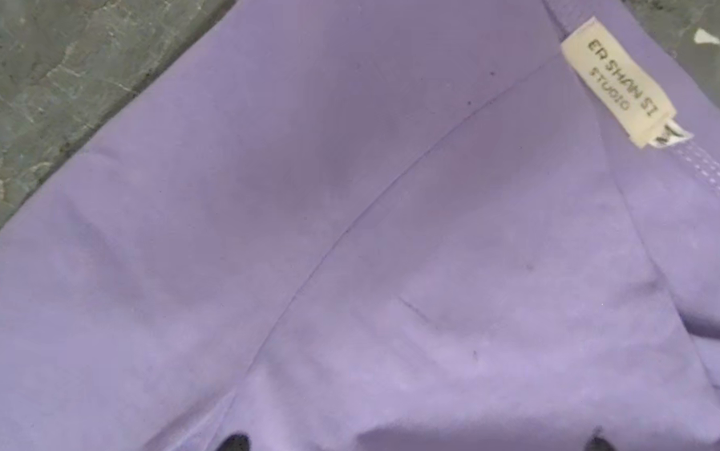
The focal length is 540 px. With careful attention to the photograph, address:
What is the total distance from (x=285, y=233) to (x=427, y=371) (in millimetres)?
62

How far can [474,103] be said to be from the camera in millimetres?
169

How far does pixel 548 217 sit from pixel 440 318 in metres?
0.045

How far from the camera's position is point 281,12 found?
180 mm

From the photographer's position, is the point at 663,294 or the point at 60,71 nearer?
the point at 663,294

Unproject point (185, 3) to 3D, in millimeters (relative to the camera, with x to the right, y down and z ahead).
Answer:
(-59, -72, 187)

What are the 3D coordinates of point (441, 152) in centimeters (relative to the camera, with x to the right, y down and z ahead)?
(2.7, -2.3, 17.2)

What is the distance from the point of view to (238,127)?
0.185 meters

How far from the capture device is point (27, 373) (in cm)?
20.1

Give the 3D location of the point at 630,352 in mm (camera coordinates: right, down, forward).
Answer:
(84, 36, 164)

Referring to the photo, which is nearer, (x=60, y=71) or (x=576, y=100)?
(x=576, y=100)

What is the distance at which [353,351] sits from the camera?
18.0 cm

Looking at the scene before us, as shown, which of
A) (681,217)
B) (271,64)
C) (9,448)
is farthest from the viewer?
(9,448)

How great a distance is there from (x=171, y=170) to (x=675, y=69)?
0.168 meters

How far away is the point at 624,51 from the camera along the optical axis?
0.525 ft

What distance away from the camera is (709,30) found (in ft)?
0.509

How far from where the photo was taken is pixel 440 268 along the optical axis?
0.174m

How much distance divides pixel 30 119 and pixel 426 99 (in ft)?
0.452

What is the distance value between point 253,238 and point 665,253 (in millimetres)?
131

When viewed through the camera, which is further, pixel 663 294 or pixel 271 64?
pixel 271 64

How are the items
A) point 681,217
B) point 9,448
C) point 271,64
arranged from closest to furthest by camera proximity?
1. point 681,217
2. point 271,64
3. point 9,448

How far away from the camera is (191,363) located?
0.624ft
